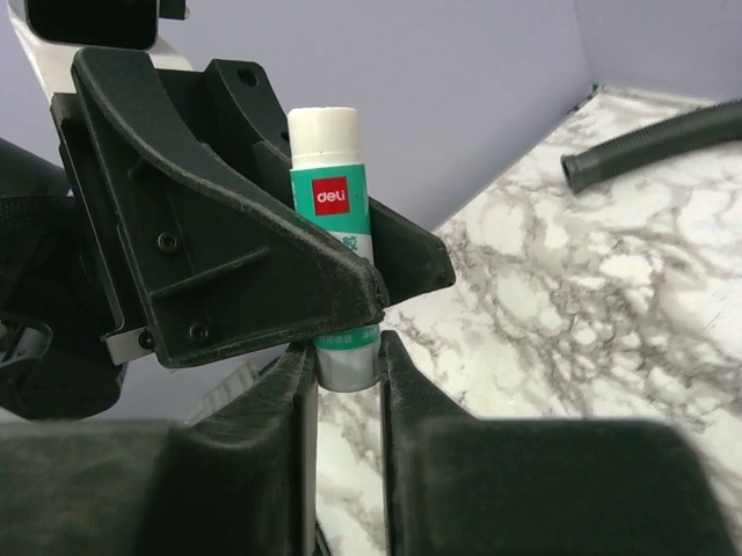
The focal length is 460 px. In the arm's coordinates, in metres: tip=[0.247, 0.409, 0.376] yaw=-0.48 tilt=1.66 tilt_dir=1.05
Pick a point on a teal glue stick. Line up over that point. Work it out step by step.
Teal glue stick: at (328, 170)
Where the gripper would land: (356, 340)
Gap right in the image ≈ 0.022 m (as if seen from straight overhead; perspective puts the point's pixel left of the landing spot)
Gap up in the image ≈ 0.008 m
Image right, in the arm's axes = (cos(yaw), sin(yaw)) = (cos(-0.48), sin(-0.48)) = (0.887, -0.462)
Image up, in the arm's axes = (-sin(yaw), cos(yaw)) = (0.462, 0.887)
Move = gap right * image right + gap up * image up = 0.022 * (0.887, -0.462) + 0.008 * (0.462, 0.887) = (0.023, -0.003) m
New position = tip + move = (0.247, 0.409) + (0.023, -0.003) = (0.270, 0.406) m
Distance to move = sqrt(0.023^2 + (-0.003)^2) = 0.023 m
Already lined up (within 0.02 m)? 0.023 >= 0.02, so no
